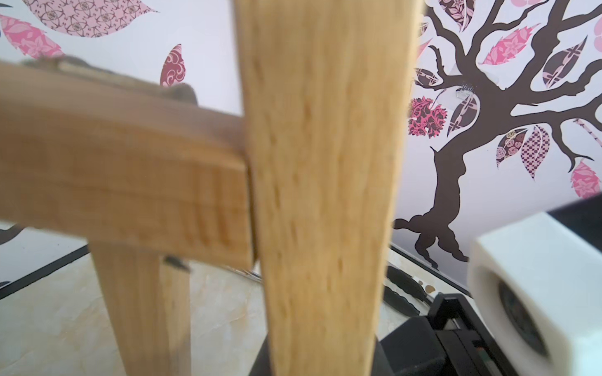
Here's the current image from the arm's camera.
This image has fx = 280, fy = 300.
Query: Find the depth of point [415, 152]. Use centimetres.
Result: The z-distance from the camera to point [415, 152] is 61.6 cm.
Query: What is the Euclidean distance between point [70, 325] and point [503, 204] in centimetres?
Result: Measured point to point, point [70, 325] and point [503, 204] are 76.9 cm apart.
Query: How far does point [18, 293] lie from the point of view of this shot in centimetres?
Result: From where the picture was taken, point [18, 293] is about 42.4 cm away.
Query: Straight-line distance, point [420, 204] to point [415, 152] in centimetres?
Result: Point [420, 204] and point [415, 152] are 12.2 cm apart.
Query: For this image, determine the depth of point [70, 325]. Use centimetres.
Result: Point [70, 325] lies at roughly 40.5 cm from the camera.
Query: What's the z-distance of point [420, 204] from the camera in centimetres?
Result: The depth of point [420, 204] is 65.5 cm.
